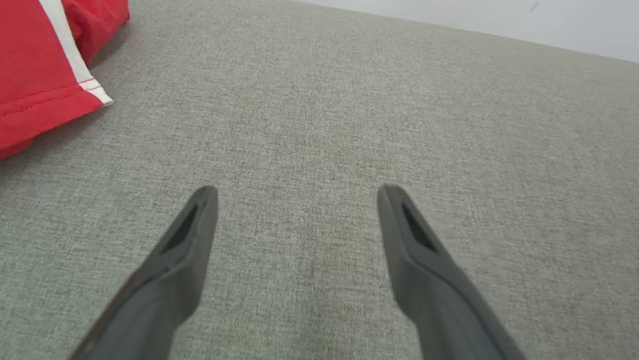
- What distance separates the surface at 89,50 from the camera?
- 21.9 cm
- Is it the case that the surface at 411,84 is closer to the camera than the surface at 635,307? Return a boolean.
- false
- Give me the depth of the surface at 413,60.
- 29.9 cm
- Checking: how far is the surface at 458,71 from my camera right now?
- 29.8 cm
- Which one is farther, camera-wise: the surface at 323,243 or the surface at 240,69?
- the surface at 240,69
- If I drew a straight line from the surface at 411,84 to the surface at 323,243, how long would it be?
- 14.6 cm
